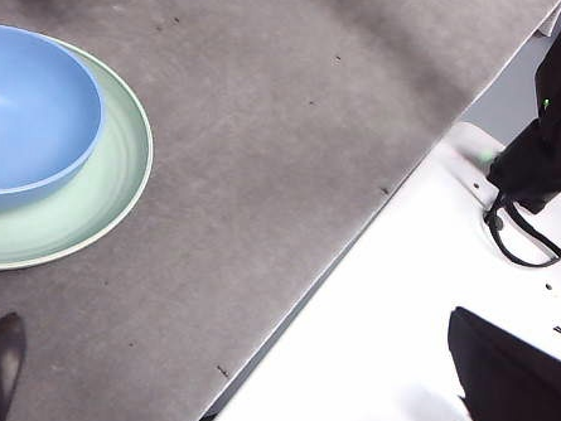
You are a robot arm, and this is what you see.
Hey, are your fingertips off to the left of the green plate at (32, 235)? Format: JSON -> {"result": false}
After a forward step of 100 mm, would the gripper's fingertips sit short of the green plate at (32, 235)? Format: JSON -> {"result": true}
